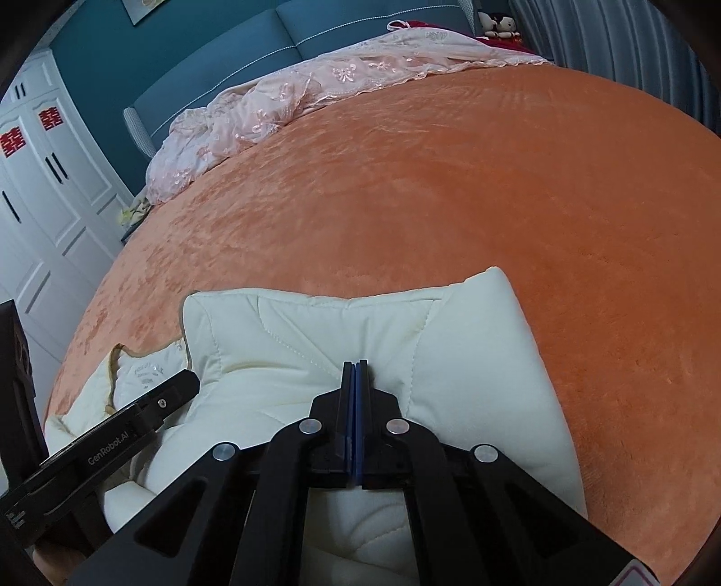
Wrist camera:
**Question:** Using depth, how far is the spot at x=366, y=225 from the spot at x=410, y=259 (m)? Roughly is fine.
**Answer:** Just about 0.05 metres.

**Question:** Give the range difference of the spot at x=366, y=225 relative to the spot at x=415, y=272. (in m) Roughly is fine.
**Answer:** 0.05 metres.

**Question:** Which has the larger depth value, the spot at x=425, y=359 or the spot at x=413, y=135?
**Answer:** The spot at x=413, y=135, I'd say.

**Question:** Of the spot at x=354, y=427 and the spot at x=569, y=256, which sits deeper in the scene?
**Answer:** I think the spot at x=569, y=256.

**Question:** Camera distance of the spot at x=410, y=259 (m)? Roughly is fine.
**Answer:** Maybe 0.15 metres.

**Question:** Report the point-to-point distance between the spot at x=354, y=427 and the spot at x=413, y=135. (in m) Roughly is fine.
**Answer:** I'd say 0.32 metres.

